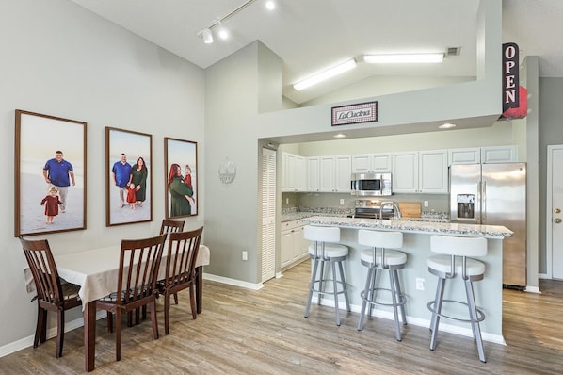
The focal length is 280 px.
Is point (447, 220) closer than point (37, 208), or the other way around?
point (37, 208)

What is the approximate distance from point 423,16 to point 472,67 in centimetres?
197

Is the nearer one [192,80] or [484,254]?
[484,254]

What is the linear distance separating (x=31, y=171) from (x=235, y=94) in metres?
2.64

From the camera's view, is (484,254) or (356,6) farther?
(356,6)

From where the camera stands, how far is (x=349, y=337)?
2.74m

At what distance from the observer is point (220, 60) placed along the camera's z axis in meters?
4.45

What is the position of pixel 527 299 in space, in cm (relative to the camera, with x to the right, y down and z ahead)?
(325, 147, 363)

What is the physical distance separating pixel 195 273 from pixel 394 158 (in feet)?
13.6

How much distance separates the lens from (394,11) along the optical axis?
3.38 meters

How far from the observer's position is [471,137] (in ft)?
16.6

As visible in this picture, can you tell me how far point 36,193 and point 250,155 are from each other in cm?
242

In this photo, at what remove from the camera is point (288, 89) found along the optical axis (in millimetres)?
5676

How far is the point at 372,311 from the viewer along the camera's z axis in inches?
127

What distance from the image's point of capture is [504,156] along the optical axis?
4.45 m

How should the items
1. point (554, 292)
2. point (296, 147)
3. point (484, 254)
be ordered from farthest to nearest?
point (296, 147)
point (554, 292)
point (484, 254)

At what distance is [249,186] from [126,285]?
6.89ft

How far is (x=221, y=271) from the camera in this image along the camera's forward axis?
4426mm

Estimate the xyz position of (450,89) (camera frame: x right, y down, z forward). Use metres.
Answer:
(1.72, -0.99, 2.83)

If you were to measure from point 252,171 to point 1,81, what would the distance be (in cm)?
269

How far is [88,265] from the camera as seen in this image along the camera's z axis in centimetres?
253

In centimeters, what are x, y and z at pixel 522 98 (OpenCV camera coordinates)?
(258, -95, 296)

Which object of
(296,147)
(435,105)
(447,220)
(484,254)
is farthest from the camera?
(296,147)
